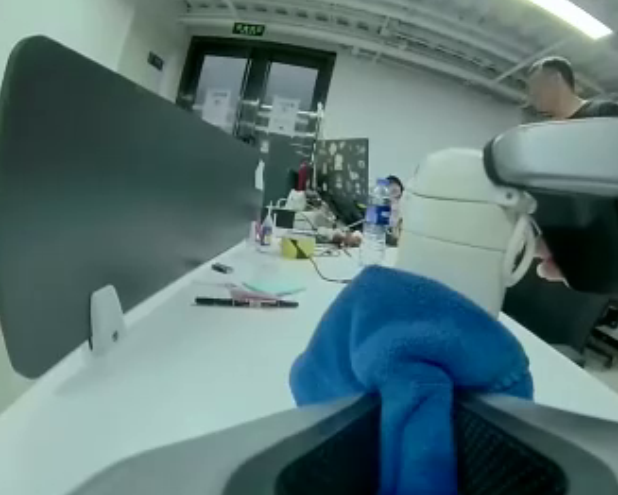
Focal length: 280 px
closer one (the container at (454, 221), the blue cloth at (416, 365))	blue cloth
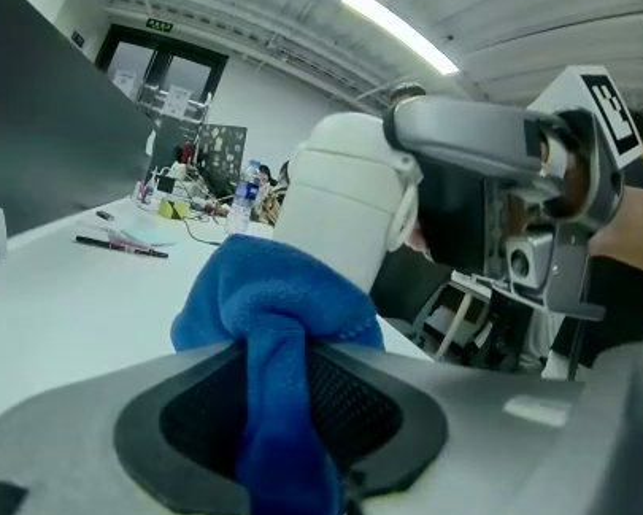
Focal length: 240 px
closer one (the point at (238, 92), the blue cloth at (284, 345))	blue cloth at (284, 345)
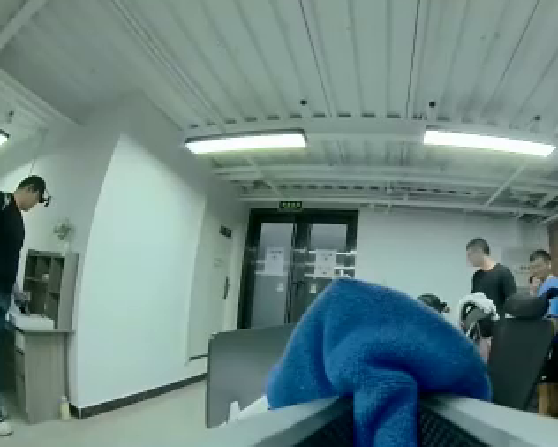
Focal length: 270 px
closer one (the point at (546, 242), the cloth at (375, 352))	cloth at (375, 352)
